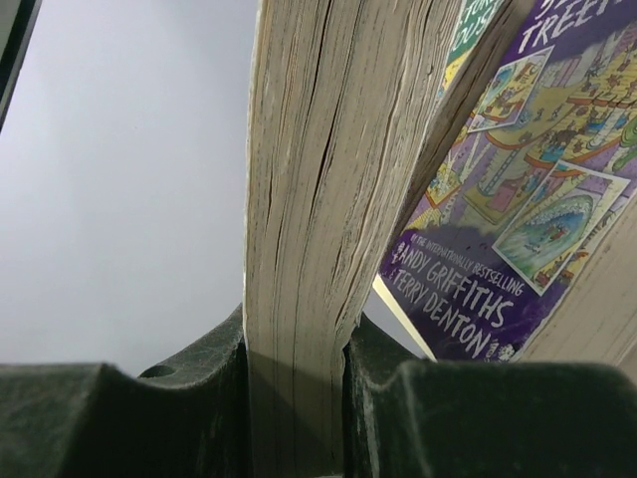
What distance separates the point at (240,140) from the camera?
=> Approximately 64.5 centimeters
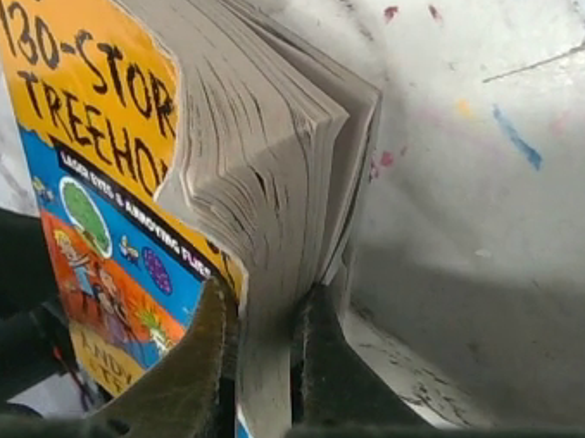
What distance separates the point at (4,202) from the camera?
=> Approximately 48.0 centimeters
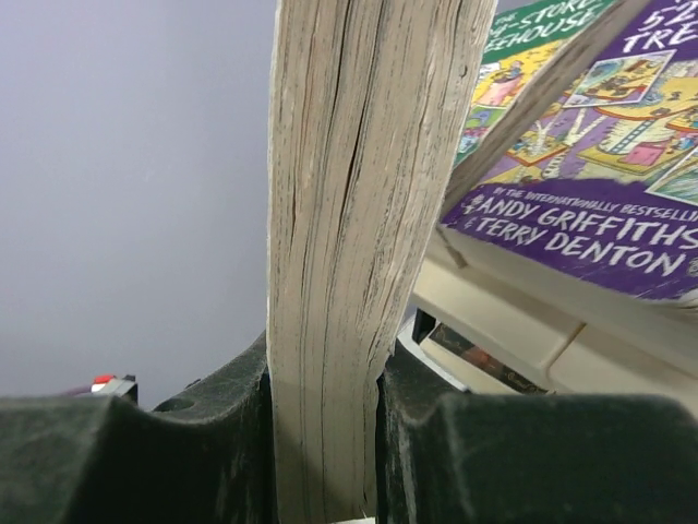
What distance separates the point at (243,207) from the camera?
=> Approximately 65.7 centimeters
